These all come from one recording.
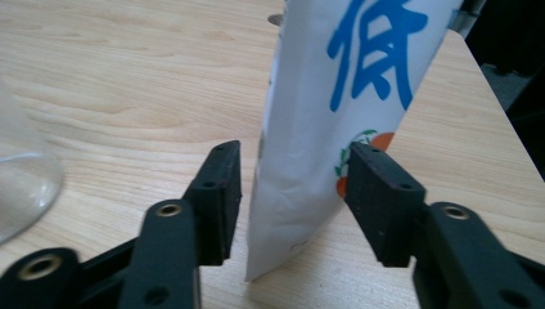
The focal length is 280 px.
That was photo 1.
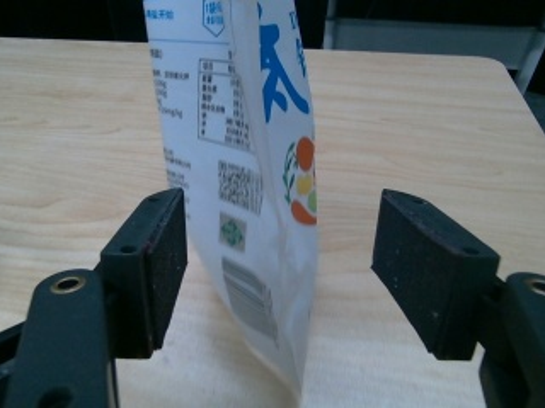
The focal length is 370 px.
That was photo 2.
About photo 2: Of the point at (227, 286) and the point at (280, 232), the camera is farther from the point at (227, 286).
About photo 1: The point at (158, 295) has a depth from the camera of 4.9 cm.
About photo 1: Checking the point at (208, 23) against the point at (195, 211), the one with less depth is the point at (195, 211).
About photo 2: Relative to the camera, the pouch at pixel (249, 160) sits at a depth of 9.8 cm.
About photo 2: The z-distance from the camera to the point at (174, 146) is 13.1 cm.
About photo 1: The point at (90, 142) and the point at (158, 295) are 19.0 cm apart.
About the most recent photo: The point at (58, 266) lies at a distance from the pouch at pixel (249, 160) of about 15.8 cm.
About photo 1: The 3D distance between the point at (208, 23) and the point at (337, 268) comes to 33.3 cm.
